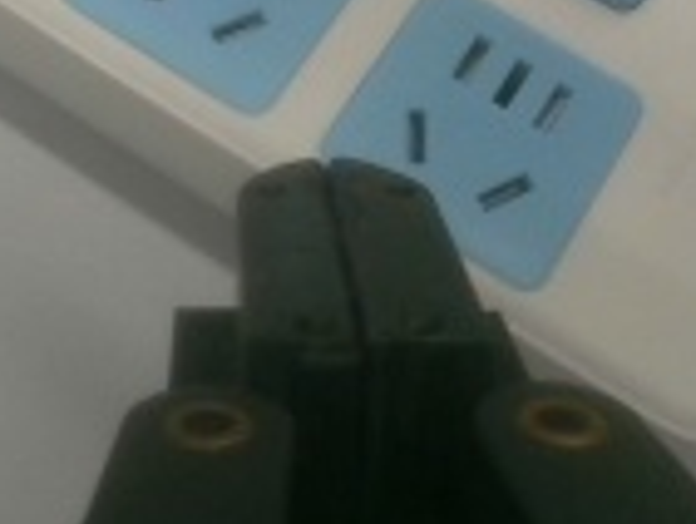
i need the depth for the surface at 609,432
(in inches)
Somewhere near 2.9 in.

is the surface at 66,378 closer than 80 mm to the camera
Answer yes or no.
no

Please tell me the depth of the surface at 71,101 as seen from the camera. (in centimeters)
Looks like 15.9 cm.

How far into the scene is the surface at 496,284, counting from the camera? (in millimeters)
Close to 140 mm.

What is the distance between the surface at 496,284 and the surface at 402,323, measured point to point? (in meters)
The distance is about 0.060 m.

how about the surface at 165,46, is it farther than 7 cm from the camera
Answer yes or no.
yes

